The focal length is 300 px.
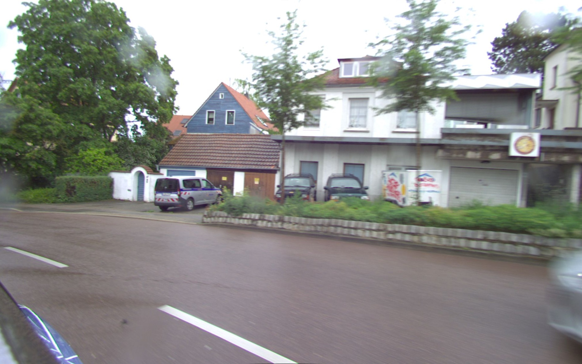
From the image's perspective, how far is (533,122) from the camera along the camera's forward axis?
1436 centimetres

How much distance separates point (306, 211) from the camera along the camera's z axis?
7995 mm

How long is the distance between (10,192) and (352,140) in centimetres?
2210

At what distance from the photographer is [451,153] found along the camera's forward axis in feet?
47.0

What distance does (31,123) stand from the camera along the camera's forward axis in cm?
1826

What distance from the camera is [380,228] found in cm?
679

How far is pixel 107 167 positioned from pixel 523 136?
24.3 meters

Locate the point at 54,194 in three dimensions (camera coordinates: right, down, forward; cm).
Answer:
(-1393, 81, 1811)

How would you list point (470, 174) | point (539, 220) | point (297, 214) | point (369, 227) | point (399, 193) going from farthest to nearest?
point (470, 174) → point (399, 193) → point (297, 214) → point (369, 227) → point (539, 220)

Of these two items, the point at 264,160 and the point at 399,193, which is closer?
the point at 399,193

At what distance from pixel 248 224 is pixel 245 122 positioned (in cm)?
2493

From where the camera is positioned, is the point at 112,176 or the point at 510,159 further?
the point at 112,176

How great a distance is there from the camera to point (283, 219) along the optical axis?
825 cm

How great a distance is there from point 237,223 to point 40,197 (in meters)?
15.6

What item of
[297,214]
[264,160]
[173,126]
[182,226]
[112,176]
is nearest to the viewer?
[297,214]

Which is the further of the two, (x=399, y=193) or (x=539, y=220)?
(x=399, y=193)

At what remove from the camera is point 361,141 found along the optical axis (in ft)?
53.1

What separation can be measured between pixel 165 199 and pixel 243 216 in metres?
7.71

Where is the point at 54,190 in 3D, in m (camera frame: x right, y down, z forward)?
(-14.49, 0.59, 18.88)

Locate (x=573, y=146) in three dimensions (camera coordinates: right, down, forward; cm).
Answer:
(1240, -143, 1304)

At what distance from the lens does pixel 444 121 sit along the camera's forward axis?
619 inches

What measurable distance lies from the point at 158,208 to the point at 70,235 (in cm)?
750

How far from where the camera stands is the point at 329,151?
17.4 m
